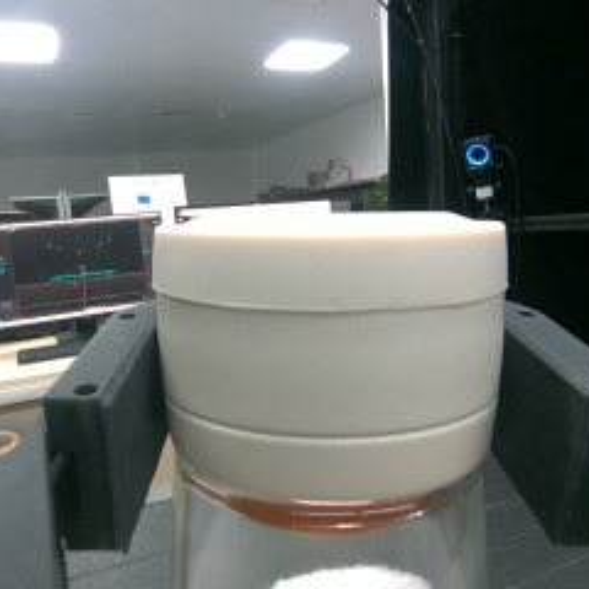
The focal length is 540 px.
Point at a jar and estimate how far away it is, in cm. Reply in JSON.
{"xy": [330, 357], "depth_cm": 6.8}
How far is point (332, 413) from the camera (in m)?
0.07
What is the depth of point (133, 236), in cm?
177.7
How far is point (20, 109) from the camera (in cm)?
430.3
